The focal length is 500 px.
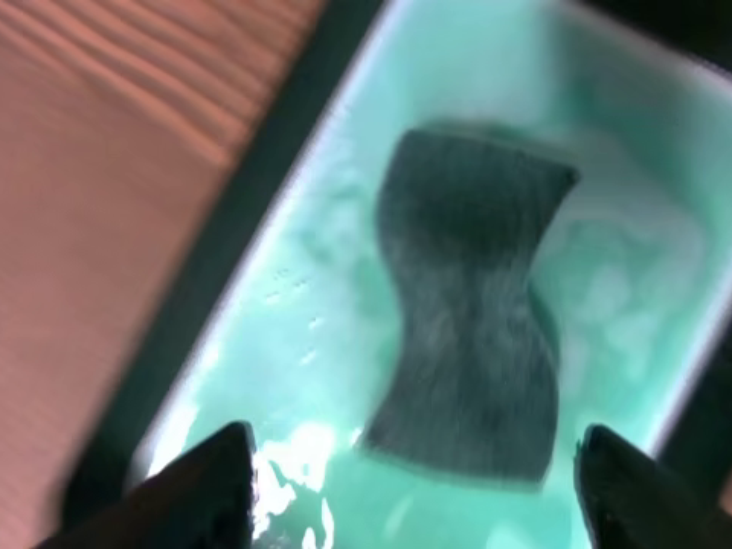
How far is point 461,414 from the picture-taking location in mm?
160

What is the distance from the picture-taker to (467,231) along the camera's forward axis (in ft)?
0.524

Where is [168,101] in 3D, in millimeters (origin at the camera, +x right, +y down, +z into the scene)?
(-80, -71, 211)

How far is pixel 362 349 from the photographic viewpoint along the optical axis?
0.633 feet

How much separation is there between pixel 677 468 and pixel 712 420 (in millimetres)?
23

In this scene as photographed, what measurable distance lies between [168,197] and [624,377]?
19.5 cm

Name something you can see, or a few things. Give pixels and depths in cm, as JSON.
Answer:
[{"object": "teal sponge tray", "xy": [307, 229], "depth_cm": 19.6}, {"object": "dark sponge", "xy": [476, 343], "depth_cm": 15.9}]

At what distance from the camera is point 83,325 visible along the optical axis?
21.2cm

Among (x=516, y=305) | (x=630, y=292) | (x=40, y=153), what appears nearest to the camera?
(x=516, y=305)

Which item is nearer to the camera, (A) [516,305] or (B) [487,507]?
(A) [516,305]

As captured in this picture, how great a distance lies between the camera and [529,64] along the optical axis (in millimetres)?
187

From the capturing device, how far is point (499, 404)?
0.159 metres

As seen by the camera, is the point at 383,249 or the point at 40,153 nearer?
the point at 383,249

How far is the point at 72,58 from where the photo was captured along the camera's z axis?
0.216 metres

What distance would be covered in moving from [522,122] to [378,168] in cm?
5.9

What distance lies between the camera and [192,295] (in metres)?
0.202

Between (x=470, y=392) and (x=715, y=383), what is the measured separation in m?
0.102

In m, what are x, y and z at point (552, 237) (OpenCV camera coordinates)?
(0.073, -0.015, 0.187)
